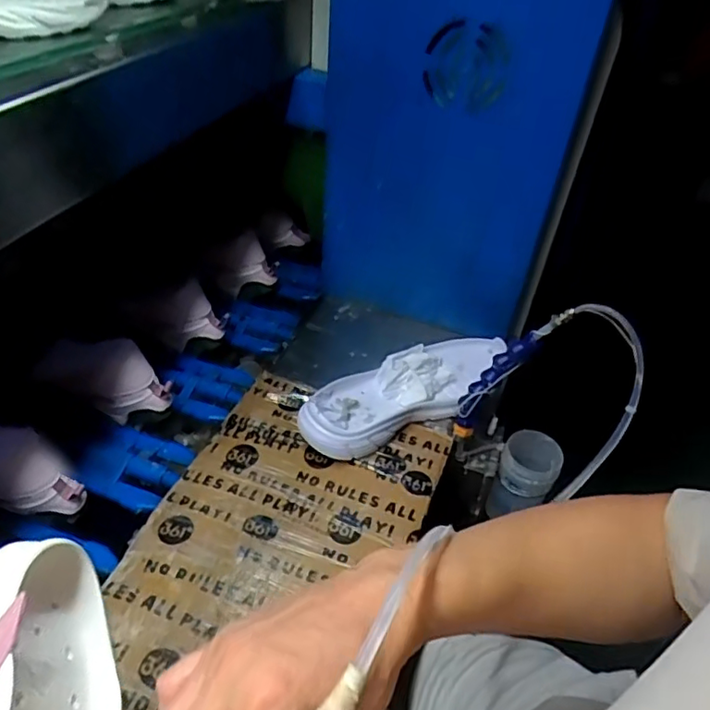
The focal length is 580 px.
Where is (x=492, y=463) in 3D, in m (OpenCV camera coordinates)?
(0.172, 0.136, 0.727)

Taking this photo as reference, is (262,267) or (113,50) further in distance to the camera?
(262,267)

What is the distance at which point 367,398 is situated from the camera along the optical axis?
2.259 feet

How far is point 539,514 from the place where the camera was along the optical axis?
37.4 centimetres

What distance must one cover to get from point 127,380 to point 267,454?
18.7 cm

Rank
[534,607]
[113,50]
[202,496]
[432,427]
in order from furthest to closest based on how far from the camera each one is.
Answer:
[432,427]
[202,496]
[113,50]
[534,607]

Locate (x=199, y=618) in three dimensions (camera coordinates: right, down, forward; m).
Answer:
(-0.134, 0.226, 0.497)

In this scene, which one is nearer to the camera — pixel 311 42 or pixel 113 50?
pixel 113 50

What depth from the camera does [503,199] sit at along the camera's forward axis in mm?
916

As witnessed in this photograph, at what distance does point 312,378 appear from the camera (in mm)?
774

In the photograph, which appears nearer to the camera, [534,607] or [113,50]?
[534,607]

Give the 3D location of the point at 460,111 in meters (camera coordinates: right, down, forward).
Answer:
(0.125, -0.289, 0.687)

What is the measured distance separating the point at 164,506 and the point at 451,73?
54.3cm

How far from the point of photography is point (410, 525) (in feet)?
1.91

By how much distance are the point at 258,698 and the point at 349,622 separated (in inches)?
2.19

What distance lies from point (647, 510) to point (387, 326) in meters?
0.52

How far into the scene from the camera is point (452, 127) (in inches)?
28.64

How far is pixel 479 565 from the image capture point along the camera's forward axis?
31.5cm

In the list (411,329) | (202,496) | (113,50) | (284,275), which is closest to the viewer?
(113,50)

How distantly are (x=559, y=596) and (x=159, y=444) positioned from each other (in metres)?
0.51

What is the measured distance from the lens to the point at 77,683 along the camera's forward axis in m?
0.30

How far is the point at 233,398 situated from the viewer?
75.1 cm

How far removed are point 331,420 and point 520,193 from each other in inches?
20.12
